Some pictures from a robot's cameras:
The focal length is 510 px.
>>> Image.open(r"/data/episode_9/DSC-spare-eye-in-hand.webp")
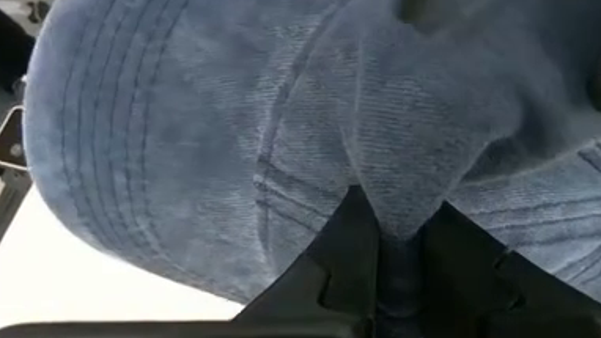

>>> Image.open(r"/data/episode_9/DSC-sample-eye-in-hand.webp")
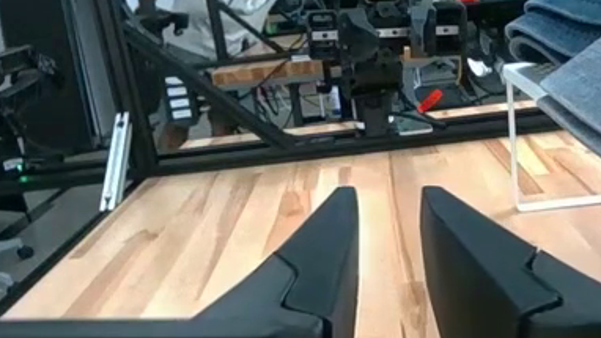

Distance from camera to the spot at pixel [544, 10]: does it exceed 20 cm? yes
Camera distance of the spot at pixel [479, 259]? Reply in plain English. Roughly 7.2 cm from the viewpoint.
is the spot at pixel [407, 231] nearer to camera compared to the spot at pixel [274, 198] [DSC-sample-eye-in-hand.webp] yes
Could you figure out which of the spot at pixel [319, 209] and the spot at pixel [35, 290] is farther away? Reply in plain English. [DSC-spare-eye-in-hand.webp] The more distant is the spot at pixel [35, 290].
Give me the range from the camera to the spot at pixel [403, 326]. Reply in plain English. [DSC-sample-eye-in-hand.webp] The depth is 39.3 cm.
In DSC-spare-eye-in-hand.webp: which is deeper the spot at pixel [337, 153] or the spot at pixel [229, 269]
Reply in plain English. I'd go with the spot at pixel [229, 269].
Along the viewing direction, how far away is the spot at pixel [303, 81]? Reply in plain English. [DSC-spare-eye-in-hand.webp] The spot at pixel [303, 81] sits about 11.7 cm away.
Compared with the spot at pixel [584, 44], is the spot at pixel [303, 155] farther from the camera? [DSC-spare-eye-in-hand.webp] yes
